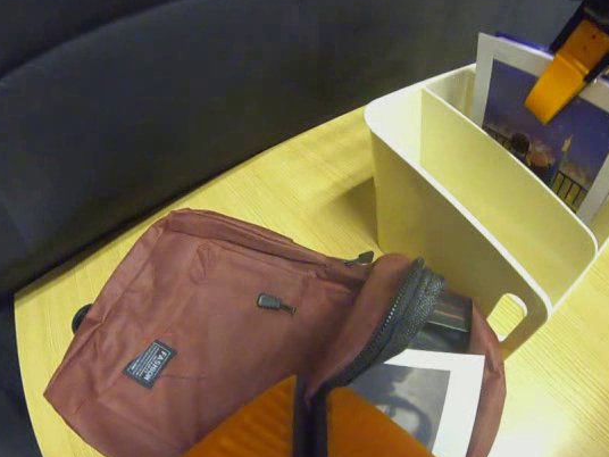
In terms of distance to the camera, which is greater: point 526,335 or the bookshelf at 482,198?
the bookshelf at 482,198

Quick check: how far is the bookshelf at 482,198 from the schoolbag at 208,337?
0.328 m

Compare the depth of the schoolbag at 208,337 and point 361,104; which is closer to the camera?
the schoolbag at 208,337

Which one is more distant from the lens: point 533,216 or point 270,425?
point 533,216

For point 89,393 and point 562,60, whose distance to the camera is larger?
point 89,393

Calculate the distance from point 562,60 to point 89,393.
0.519 m

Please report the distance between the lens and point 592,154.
0.243 m

